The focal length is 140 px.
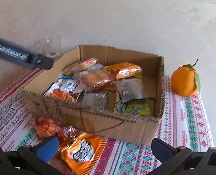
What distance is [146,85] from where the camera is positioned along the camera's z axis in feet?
1.228

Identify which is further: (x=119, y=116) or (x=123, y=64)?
(x=123, y=64)

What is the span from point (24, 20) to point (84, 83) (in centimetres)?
43.7

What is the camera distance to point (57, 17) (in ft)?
1.486

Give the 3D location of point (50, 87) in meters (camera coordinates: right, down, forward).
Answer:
(-0.140, -0.002, 0.331)

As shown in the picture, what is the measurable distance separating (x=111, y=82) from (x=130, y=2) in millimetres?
246

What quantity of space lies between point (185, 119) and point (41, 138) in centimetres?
30.8

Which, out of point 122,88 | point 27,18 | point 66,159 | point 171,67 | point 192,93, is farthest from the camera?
point 27,18

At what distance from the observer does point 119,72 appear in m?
0.341

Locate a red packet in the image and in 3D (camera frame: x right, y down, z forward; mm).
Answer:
[48, 126], at (-106, 67, 232)

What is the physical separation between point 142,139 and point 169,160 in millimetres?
153

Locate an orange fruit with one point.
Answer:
(184, 82)

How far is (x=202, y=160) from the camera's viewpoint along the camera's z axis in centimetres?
6.1

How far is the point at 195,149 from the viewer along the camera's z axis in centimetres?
22.2

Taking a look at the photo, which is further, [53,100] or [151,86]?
[151,86]

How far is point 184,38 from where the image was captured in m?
0.373

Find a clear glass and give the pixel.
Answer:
(50,47)

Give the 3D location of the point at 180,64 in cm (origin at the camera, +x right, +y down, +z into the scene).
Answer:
(23.2, -8.0, 41.9)

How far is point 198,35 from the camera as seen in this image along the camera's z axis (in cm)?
35.3

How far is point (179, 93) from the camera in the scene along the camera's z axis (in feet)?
1.194

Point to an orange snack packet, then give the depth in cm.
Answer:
[81, 154], 21.0 cm

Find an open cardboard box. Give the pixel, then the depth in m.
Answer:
[114, 128], 0.217 m
